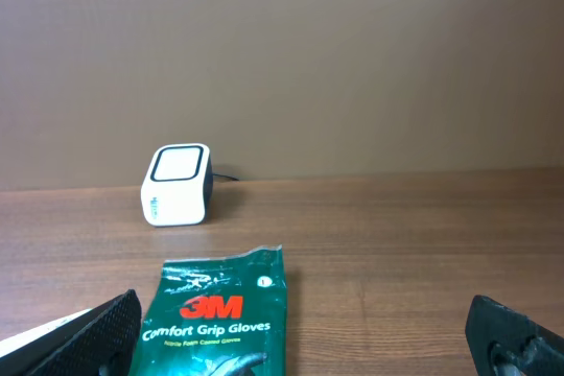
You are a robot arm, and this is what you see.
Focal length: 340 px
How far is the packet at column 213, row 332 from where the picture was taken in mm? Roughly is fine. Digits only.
294
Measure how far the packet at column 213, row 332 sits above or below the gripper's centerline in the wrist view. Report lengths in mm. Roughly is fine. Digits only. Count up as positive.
-167
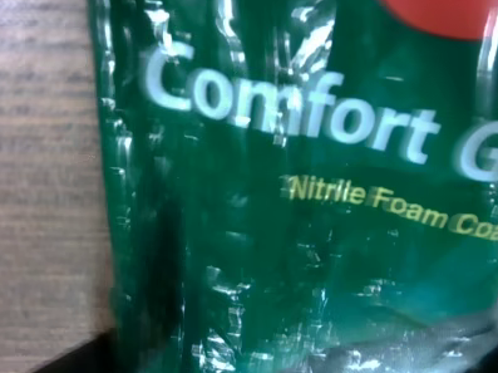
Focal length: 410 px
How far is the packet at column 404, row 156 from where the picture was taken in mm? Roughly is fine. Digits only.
71
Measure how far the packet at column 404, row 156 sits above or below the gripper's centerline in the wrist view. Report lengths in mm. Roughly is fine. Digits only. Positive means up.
50
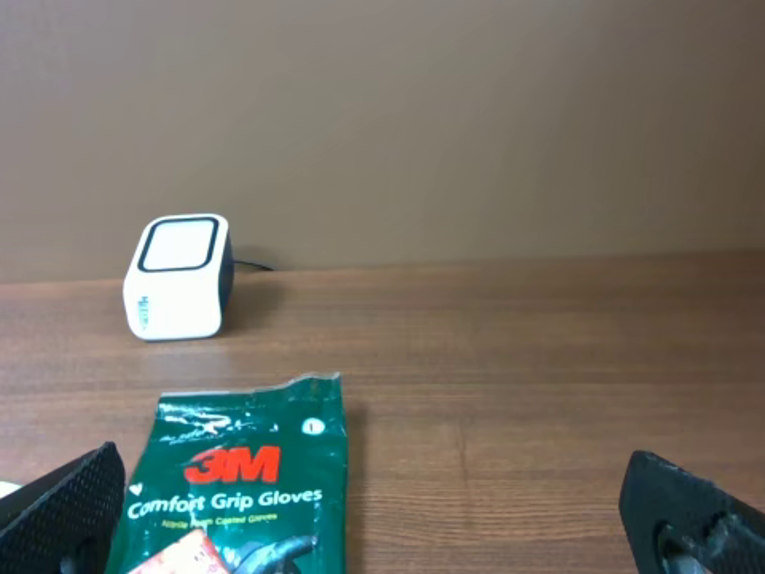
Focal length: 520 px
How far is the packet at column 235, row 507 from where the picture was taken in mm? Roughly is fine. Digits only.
292
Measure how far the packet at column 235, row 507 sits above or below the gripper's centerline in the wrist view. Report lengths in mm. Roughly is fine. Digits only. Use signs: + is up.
-165
